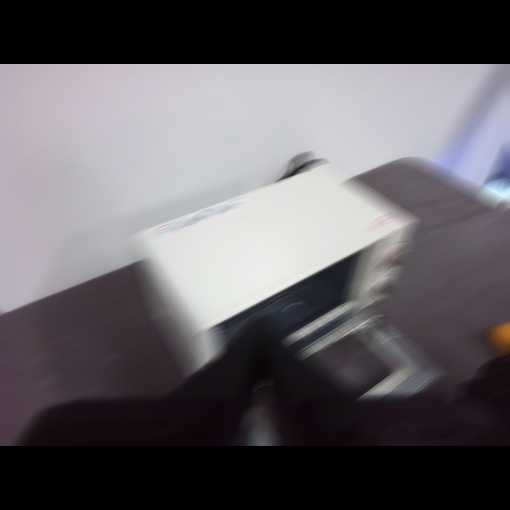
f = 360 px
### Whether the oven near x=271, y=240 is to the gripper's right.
yes

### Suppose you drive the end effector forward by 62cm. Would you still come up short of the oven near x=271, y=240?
no

